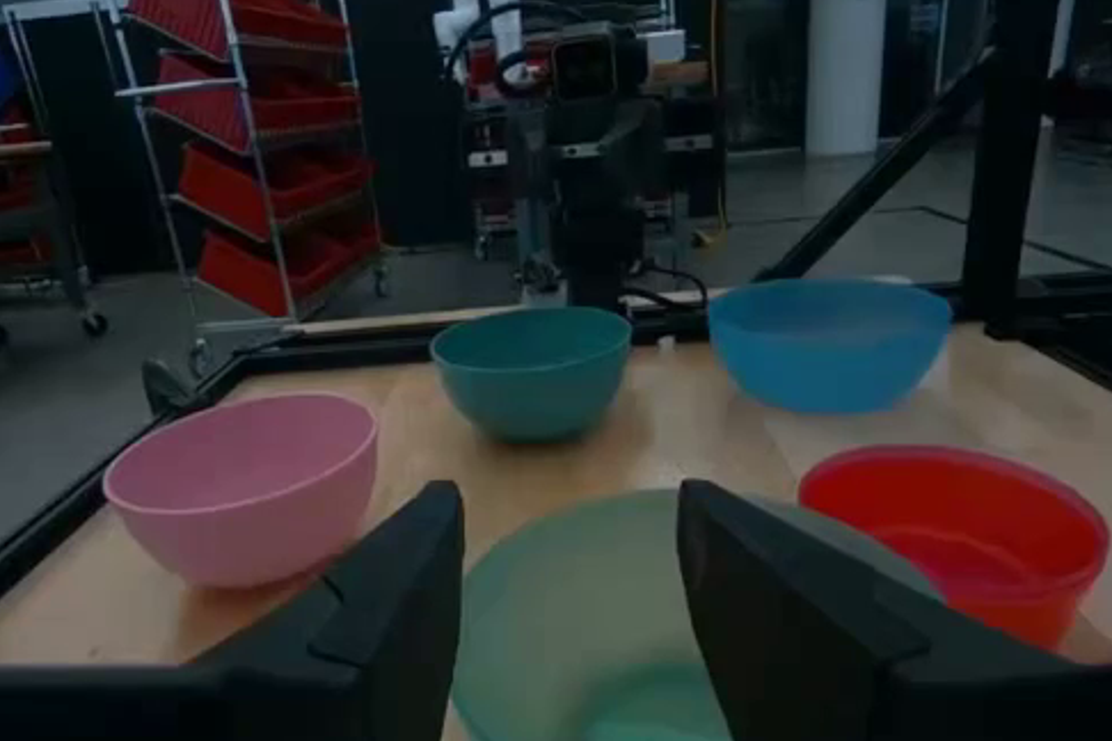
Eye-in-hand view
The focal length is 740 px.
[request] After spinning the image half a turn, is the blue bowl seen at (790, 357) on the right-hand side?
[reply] No
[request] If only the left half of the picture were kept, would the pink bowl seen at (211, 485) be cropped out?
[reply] No
